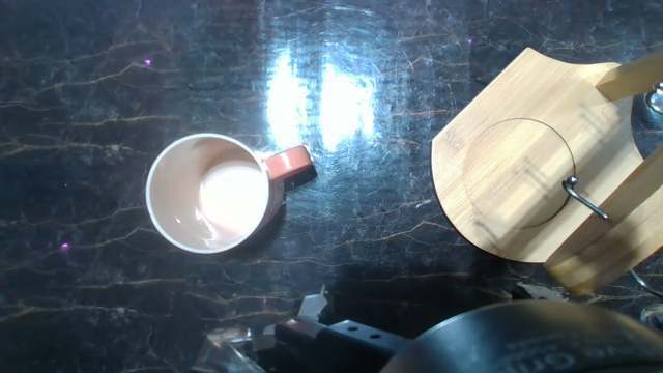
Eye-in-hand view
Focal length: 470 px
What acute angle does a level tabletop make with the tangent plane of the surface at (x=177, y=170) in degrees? 88°.
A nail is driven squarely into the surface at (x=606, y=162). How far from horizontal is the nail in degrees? 88°.
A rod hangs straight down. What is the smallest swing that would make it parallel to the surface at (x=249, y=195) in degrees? 86°.
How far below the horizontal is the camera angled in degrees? 88°.
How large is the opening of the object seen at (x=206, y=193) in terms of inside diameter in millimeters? 78 millimetres.
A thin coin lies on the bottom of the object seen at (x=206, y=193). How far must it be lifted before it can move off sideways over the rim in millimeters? 102 millimetres.
